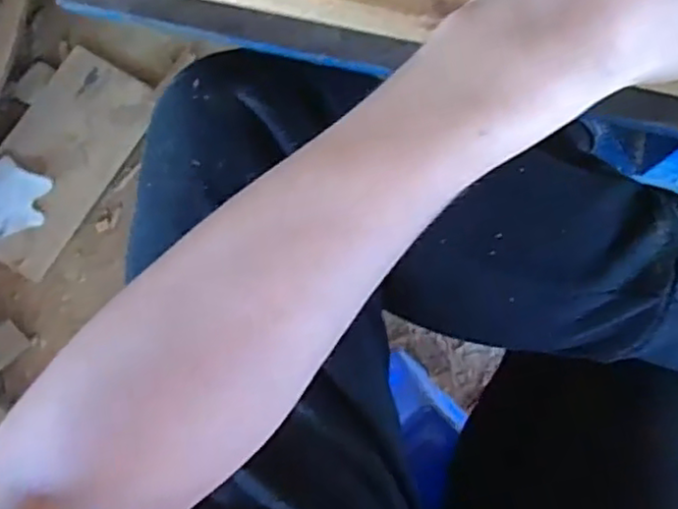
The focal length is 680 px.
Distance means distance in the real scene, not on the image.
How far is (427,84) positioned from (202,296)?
0.334 feet

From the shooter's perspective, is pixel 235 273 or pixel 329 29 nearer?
pixel 235 273

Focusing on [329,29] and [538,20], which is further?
[329,29]

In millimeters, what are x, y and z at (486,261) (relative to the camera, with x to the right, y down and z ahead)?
(86, 3, 391)

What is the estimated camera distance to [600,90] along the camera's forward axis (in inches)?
8.20

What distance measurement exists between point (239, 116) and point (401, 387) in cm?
61.2

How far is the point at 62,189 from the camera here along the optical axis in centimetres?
102.0

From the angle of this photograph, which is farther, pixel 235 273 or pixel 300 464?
pixel 300 464

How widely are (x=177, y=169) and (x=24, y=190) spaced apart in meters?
0.782

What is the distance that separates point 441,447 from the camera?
560 millimetres

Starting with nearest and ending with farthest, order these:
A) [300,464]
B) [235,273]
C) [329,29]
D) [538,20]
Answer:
[538,20] → [235,273] → [329,29] → [300,464]

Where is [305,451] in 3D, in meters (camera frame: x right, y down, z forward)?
(-0.018, 0.106, 0.383)

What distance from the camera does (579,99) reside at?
0.679 ft

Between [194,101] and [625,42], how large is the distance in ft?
0.738

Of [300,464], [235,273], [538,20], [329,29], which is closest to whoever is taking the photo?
[538,20]

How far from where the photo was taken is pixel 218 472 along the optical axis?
0.272m

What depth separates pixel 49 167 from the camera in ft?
3.387

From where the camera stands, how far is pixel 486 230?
15.19 inches

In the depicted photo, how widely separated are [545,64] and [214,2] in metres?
0.168

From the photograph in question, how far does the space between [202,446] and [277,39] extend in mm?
177

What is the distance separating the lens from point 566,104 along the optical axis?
0.206 metres

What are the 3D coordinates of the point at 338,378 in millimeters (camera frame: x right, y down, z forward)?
(0, 67, 383)

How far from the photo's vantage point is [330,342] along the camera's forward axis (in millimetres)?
261
